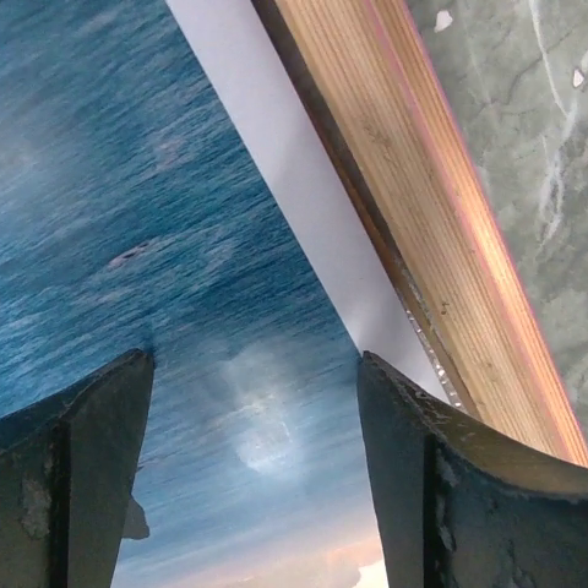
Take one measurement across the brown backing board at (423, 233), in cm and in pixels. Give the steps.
Actual span ≈ 2.8 cm
Endpoints: (380, 255), (485, 203)
Apparent span = √((485 - 380)² + (255 - 203)²) = 117 px
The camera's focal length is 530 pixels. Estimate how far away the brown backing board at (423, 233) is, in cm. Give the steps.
Distance from the camera = focal length × actual span / apparent span = 530 × 2.8 / 117 = 12.7 cm
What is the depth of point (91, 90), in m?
0.127
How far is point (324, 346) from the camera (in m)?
0.150
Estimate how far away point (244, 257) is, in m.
0.142
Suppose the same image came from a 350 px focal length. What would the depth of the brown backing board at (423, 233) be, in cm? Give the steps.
Distance from the camera = focal length × actual span / apparent span = 350 × 2.8 / 117 = 8.4 cm
